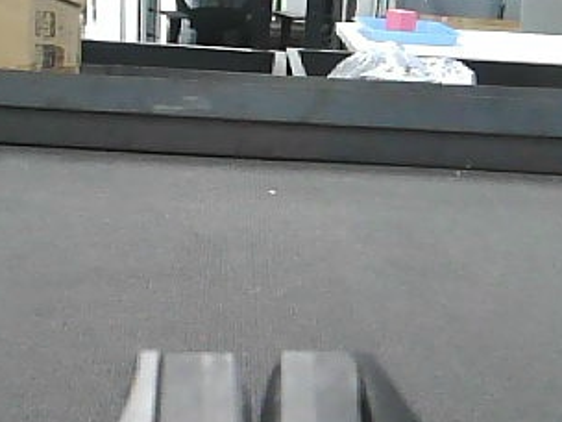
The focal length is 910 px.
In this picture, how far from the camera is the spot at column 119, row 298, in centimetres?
roughly 60.3 cm
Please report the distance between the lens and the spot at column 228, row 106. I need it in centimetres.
roughly 92.3 cm
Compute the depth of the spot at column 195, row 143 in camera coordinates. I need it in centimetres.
roughly 92.7 cm
